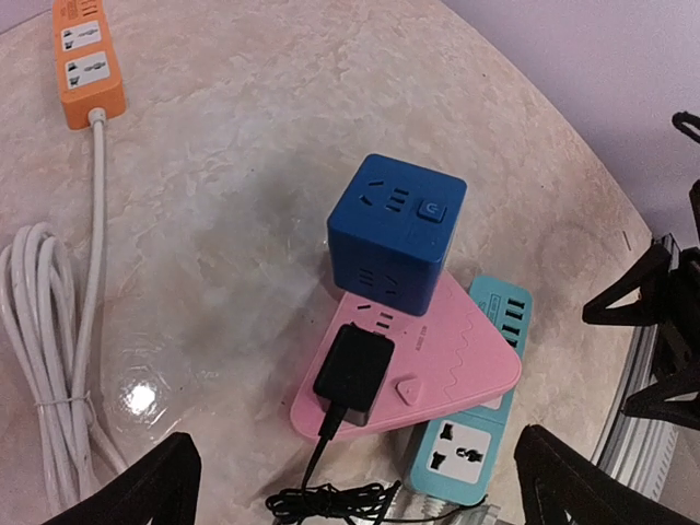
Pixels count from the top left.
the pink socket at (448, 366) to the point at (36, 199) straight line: 289 millimetres
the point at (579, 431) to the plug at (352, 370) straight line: 276 millimetres
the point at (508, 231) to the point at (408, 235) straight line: 208 millimetres
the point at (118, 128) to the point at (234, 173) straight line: 101 millimetres
